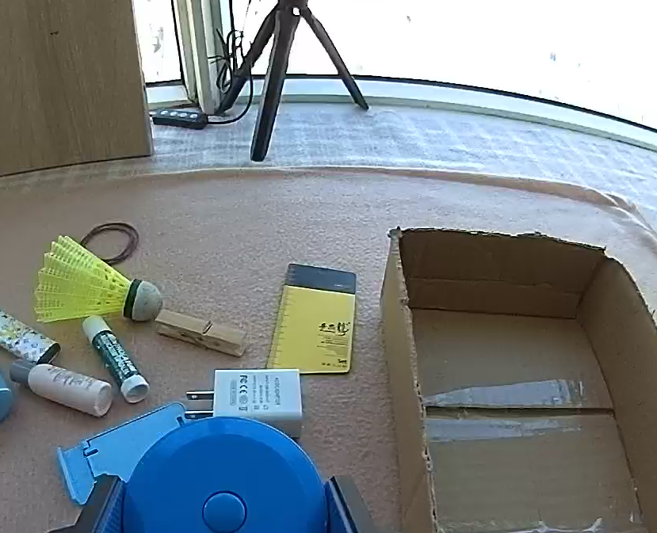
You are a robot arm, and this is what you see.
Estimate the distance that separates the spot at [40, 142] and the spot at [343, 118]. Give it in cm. Just about 34.9cm.
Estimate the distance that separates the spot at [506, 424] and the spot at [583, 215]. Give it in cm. Just about 29.8cm.
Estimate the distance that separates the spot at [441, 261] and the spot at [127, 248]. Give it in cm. Just about 23.6cm.
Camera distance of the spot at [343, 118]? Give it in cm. About 58.0cm.
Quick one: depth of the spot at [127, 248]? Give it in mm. I'd estimate 364mm.
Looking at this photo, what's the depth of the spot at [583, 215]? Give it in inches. 18.4in from the camera.
